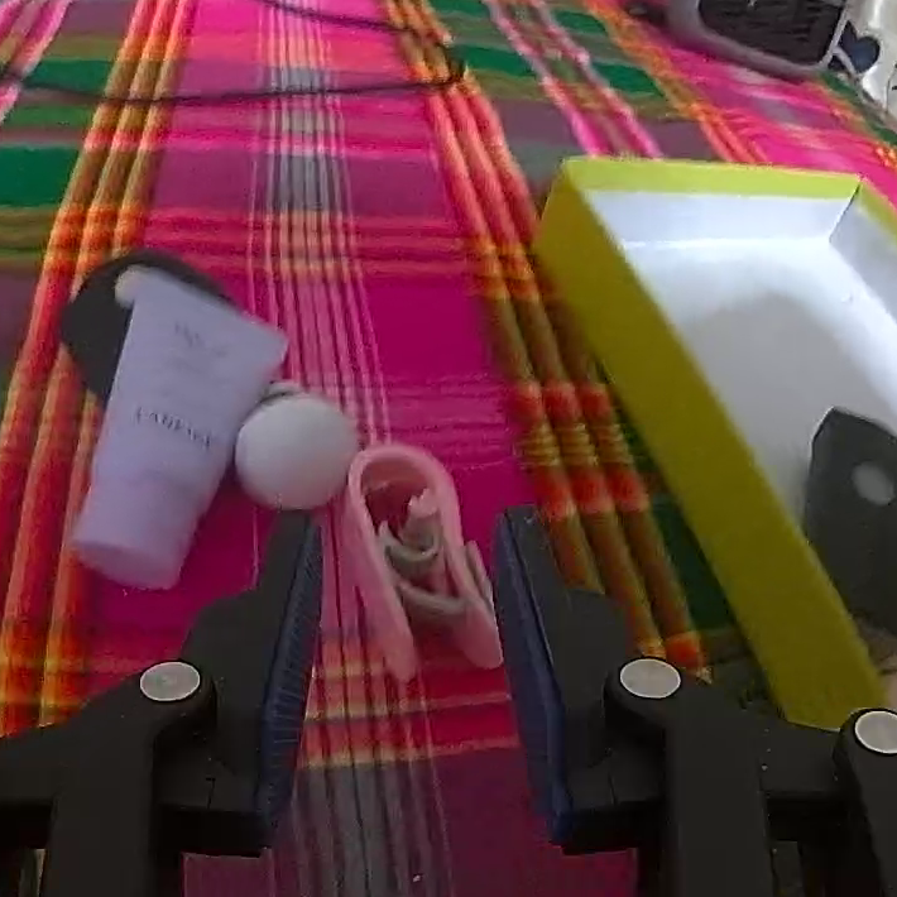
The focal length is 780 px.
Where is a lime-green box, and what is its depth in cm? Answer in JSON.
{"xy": [708, 474], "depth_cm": 17.1}
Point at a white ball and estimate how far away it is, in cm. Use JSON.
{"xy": [293, 455], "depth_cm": 15.5}
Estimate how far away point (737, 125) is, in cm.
36.8
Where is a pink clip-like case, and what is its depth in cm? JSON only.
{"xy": [411, 562], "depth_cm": 15.0}
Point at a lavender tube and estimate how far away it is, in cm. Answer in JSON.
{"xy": [177, 436], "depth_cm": 14.8}
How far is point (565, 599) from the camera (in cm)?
9.2
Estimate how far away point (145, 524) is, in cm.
13.5
